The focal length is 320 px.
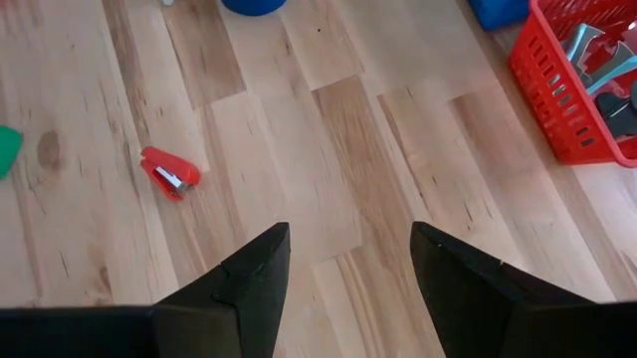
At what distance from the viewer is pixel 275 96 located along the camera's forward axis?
0.24 metres

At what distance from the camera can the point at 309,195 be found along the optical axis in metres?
0.23

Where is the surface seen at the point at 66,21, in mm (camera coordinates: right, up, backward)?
(-210, 130, -258)

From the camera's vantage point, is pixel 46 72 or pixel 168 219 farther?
pixel 46 72

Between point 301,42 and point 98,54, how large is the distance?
0.530ft

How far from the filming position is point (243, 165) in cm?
23.2

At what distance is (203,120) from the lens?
23.9 cm

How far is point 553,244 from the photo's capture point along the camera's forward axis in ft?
0.71

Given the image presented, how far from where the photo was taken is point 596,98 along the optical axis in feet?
0.72

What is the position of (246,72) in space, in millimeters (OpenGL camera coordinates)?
(-60, 84, -246)

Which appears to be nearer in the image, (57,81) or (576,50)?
(576,50)

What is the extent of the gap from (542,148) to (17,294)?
0.38m

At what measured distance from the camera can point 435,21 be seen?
0.823 feet

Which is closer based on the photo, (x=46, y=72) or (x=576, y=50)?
(x=576, y=50)

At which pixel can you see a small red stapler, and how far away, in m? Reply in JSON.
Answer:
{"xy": [170, 171], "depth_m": 0.217}

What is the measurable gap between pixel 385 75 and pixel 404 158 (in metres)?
0.07

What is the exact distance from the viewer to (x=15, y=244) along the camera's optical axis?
22.5 cm

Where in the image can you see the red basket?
[587, 81]

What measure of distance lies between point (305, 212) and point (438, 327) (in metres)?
0.15
